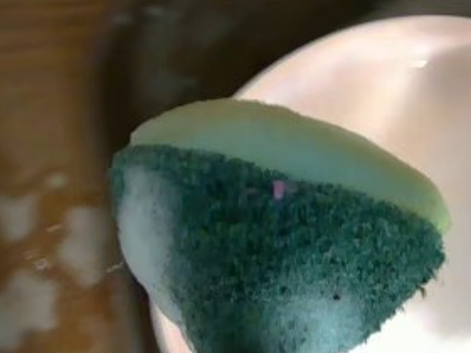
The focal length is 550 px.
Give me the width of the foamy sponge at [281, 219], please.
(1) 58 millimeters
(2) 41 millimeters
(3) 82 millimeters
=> 2
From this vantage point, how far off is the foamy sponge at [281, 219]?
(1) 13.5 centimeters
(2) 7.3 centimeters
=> 2
